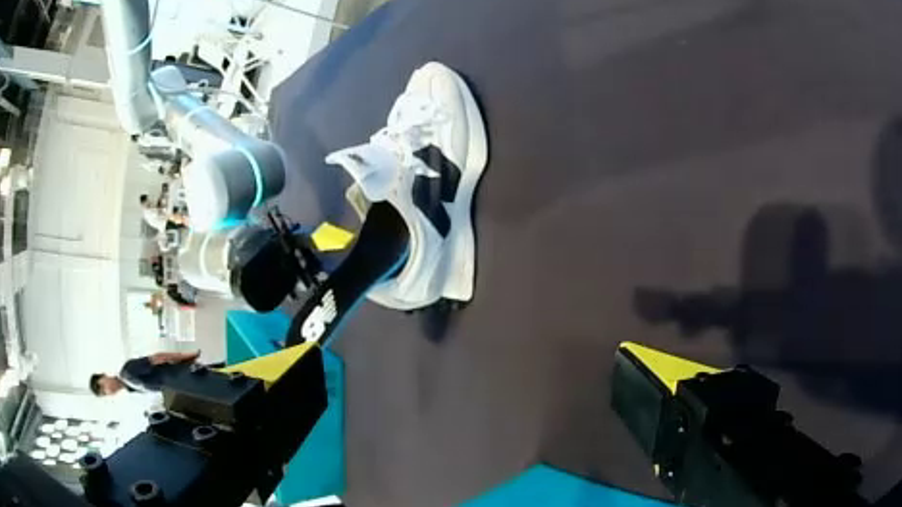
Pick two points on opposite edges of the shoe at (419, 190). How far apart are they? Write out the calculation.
Actual size ≈ 22.6 cm
Edge pixels: (393, 104), (454, 300)
Size in the image = √((454 − 393)² + (300 − 104)²) = 205 px
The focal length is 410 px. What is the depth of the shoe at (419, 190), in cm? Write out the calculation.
Depth = focal length × actual size ÷ size in the image = 410 × 22.6 ÷ 205 = 45.2 cm
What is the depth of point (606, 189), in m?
0.35
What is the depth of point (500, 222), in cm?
43.3
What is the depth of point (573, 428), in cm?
33.2
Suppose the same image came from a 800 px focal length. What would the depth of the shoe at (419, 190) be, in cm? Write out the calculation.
Depth = focal length × actual size ÷ size in the image = 800 × 22.6 ÷ 205 = 88.2 cm
